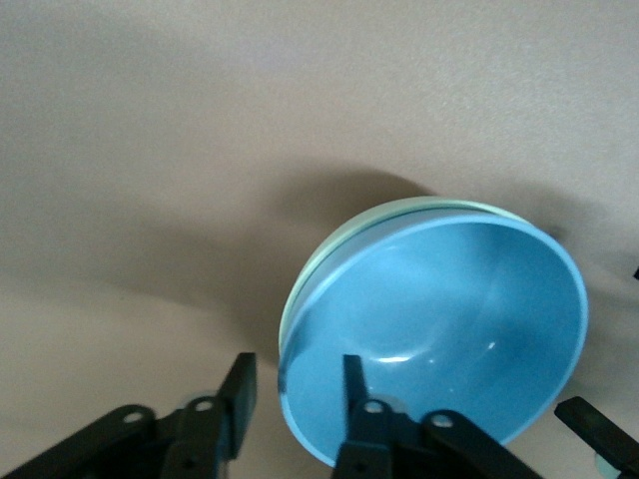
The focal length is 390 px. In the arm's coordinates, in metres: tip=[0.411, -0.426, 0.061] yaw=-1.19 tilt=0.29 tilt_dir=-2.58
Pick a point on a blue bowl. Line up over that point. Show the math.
Blue bowl: at (457, 301)
Spot straight below the gripper: (298, 389)
Offset right in the picture ~ 0.088 m
Offset up in the picture ~ 0.009 m
Picture right, in the arm's axes = (cos(yaw), sin(yaw)) = (cos(-1.19), sin(-1.19)) = (0.372, -0.928)
Picture up, in the arm's axes = (-sin(yaw), cos(yaw)) = (0.928, 0.372)
Move = offset right * picture right + offset up * picture up = 0.088 * (0.372, -0.928) + 0.009 * (0.928, 0.372) = (0.041, -0.078) m
Goal = tip + move = (0.411, -0.426) + (0.041, -0.078) = (0.452, -0.504) m
Distance to move = sqrt(0.041**2 + (-0.078)**2) = 0.088 m
Lined up before the move (within 0.02 m)? 0.088 >= 0.02, so no
